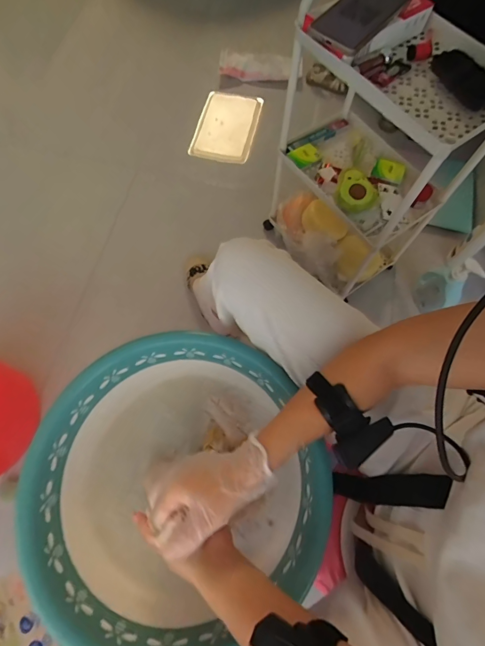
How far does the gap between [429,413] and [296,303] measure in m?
0.215

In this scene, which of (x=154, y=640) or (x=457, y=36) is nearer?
(x=154, y=640)

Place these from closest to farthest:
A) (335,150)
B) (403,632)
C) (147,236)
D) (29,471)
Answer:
(403,632), (29,471), (335,150), (147,236)

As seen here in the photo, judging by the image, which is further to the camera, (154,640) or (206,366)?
(206,366)

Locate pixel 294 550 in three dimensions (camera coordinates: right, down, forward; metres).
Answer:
(0.063, 0.273, 0.466)

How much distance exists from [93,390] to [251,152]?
97.7 cm

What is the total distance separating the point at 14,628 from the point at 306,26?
3.233 feet

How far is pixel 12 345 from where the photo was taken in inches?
69.17

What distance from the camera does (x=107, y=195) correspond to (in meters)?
1.478

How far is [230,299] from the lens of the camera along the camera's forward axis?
0.494m

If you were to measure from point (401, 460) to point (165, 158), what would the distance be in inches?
46.90

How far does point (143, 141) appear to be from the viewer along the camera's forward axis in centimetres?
174.3

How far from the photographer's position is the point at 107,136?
1.780 meters

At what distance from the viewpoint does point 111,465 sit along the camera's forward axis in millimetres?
540

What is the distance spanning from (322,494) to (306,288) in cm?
25.6

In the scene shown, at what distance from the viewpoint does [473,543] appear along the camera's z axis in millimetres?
270

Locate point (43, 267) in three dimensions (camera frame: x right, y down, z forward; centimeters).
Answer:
(-92.1, -26.7, 168.3)

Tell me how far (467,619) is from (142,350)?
424 millimetres

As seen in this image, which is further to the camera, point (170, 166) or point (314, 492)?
point (170, 166)

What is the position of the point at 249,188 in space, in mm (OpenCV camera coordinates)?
(24, -482, 1248)

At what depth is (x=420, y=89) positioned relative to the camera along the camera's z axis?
50.4 cm

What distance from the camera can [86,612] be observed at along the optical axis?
1.438 ft

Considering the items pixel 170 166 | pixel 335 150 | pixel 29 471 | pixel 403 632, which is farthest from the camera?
pixel 170 166
